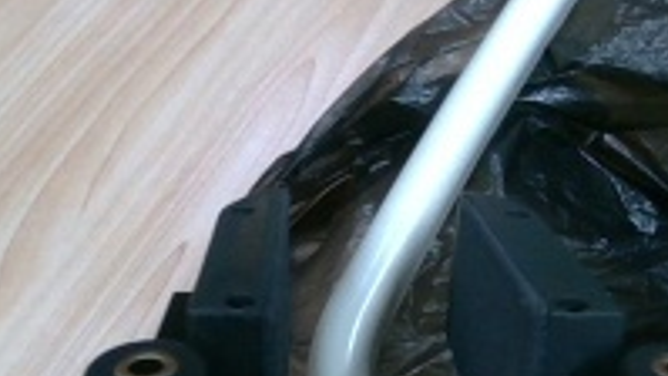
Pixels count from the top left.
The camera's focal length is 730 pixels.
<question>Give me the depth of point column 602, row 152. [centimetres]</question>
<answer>14.2 centimetres.</answer>
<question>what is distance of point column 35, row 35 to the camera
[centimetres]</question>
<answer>34.0 centimetres.</answer>
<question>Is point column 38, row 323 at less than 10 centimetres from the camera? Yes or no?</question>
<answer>No.</answer>
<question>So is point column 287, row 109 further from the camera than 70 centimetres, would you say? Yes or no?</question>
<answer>No.</answer>
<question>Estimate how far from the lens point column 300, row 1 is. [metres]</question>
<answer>0.336 metres.</answer>
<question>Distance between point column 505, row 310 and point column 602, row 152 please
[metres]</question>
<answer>0.068 metres.</answer>
